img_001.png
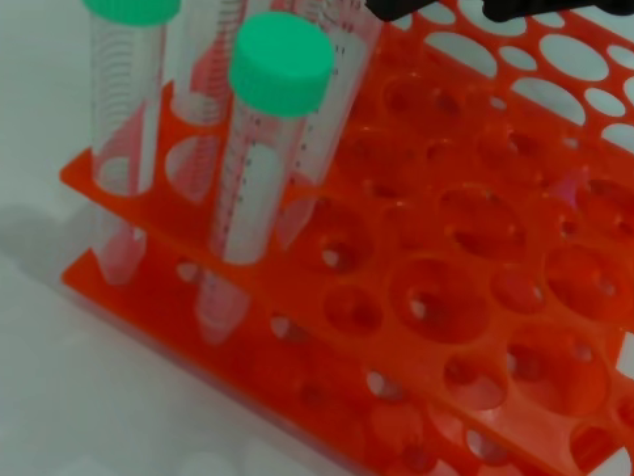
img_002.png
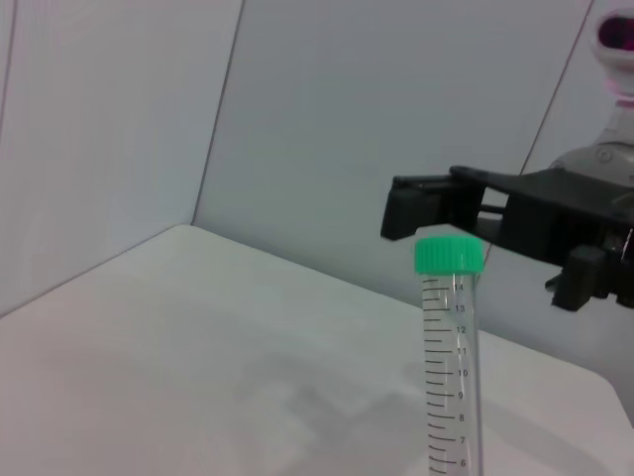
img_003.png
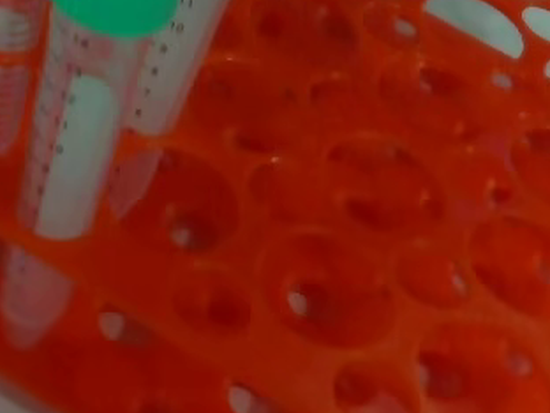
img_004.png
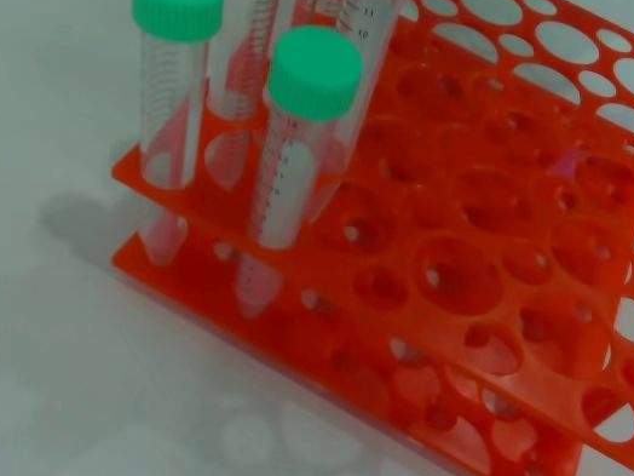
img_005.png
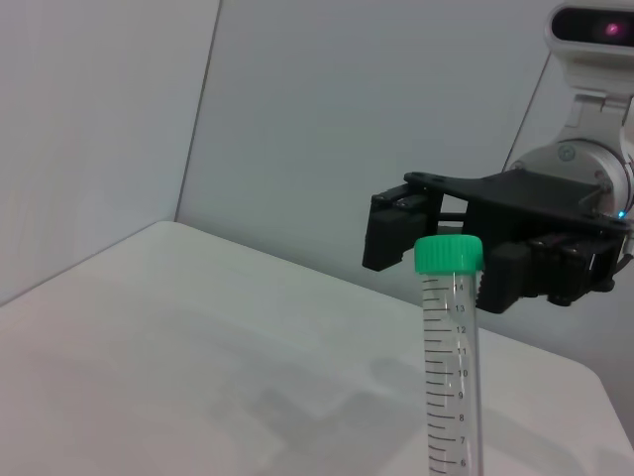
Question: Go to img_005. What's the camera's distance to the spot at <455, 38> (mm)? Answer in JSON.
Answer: {"value_mm": 682}

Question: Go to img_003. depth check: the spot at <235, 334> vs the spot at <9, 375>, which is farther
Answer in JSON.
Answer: {"value": "spot at <9, 375>"}

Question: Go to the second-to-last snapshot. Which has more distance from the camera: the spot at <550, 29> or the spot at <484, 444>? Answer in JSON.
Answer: {"value": "spot at <550, 29>"}

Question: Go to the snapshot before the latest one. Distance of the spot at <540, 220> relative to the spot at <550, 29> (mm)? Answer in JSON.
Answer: {"value_mm": 206}

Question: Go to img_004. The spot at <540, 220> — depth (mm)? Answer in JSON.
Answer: {"value_mm": 228}

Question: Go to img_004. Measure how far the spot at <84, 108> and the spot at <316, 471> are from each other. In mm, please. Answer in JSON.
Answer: {"value_mm": 159}

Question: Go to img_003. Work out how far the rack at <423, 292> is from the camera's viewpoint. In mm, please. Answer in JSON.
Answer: {"value_mm": 216}

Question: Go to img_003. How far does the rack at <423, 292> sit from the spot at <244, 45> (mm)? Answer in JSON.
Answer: {"value_mm": 73}

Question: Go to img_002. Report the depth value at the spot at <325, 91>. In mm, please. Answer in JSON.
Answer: {"value_mm": 733}

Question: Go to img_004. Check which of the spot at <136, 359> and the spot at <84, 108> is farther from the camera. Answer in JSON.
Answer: {"value": "spot at <84, 108>"}

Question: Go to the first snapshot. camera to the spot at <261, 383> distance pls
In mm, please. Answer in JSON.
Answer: {"value_mm": 225}

